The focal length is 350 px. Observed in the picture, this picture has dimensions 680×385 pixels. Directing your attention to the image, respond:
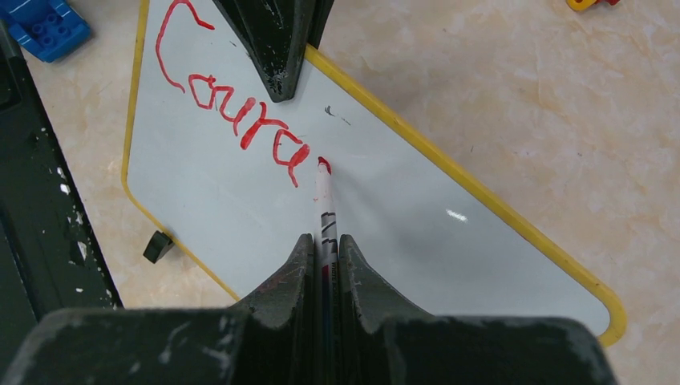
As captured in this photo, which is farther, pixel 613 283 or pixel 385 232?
pixel 613 283

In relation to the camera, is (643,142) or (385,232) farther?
(643,142)

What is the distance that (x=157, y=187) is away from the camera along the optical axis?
0.895ft

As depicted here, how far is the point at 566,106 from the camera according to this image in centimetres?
35.3

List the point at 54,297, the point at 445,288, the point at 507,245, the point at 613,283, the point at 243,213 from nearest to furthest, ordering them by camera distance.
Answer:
the point at 507,245
the point at 445,288
the point at 243,213
the point at 54,297
the point at 613,283

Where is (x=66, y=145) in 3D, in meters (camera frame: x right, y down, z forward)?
(-0.265, -0.048, 0.331)

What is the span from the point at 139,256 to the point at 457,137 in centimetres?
32.4

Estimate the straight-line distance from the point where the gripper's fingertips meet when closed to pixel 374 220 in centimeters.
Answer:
4.4

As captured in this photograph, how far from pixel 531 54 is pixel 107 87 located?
43.4 centimetres

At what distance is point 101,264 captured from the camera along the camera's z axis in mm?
317

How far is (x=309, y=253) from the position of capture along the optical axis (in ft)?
0.375

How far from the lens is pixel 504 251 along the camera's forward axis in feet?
0.519

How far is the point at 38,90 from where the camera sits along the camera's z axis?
338 millimetres

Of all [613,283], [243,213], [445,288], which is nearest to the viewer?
[445,288]

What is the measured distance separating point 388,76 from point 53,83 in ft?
1.095

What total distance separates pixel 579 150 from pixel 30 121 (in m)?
0.543

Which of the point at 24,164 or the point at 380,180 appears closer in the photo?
the point at 380,180

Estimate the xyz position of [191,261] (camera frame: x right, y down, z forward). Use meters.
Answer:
(-0.138, 0.062, 0.320)

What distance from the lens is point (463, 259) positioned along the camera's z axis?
0.170 metres

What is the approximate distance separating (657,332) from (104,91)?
58.1 cm

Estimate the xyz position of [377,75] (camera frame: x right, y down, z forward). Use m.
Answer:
(0.037, -0.121, 0.351)

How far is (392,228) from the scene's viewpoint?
183 mm

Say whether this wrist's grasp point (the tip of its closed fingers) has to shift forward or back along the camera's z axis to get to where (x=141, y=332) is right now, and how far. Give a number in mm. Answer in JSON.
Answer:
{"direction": "back", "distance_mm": 116}

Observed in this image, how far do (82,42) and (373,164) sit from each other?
13.95 inches

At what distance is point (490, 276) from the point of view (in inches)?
6.59

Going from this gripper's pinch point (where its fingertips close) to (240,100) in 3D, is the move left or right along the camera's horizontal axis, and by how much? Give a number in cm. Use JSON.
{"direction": "left", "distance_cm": 5.3}

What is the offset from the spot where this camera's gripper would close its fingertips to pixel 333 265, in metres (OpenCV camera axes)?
(0.002, 0.002, -0.039)
